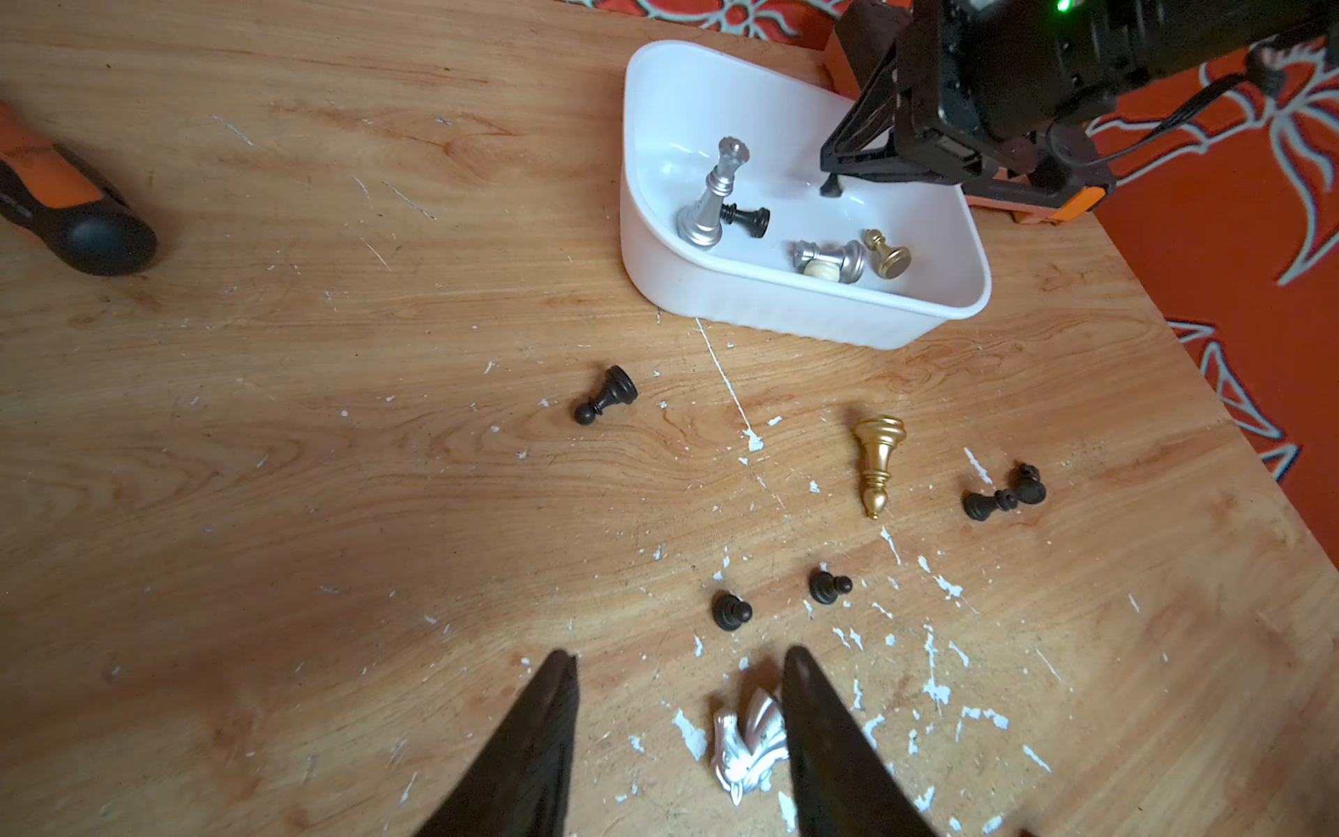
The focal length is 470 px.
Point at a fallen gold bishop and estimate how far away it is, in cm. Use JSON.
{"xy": [877, 464], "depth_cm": 28.2}
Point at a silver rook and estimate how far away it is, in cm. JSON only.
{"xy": [830, 257], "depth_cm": 33.0}
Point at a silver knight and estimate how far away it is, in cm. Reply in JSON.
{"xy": [740, 762], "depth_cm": 19.9}
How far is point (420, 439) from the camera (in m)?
0.216
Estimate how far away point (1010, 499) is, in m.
0.290
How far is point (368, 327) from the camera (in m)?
0.228
